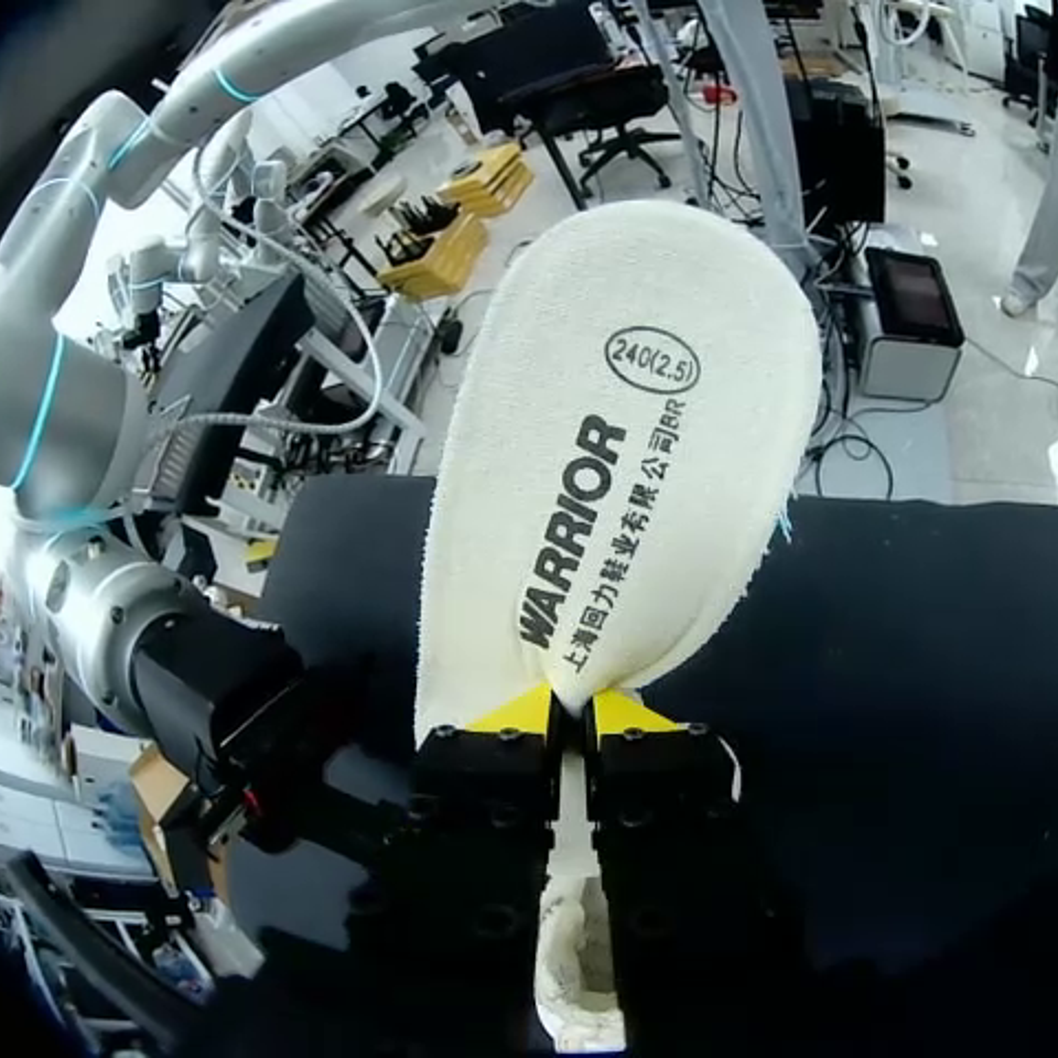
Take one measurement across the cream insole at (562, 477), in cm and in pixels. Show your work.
Actual size ≈ 7.1 cm
Edges: (443, 443), (769, 536)
Size in the image = √((769 − 443)² + (536 − 443)²) = 339 px
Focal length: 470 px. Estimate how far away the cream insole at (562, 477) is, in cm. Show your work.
Depth = focal length × actual size / size in the image = 470 × 7.1 / 339 = 9.8 cm
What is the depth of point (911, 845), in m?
0.17
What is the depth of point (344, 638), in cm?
40.0
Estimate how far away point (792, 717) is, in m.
0.24
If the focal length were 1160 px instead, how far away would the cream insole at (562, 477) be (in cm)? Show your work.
Depth = focal length × actual size / size in the image = 1160 × 7.1 / 339 = 24.3 cm
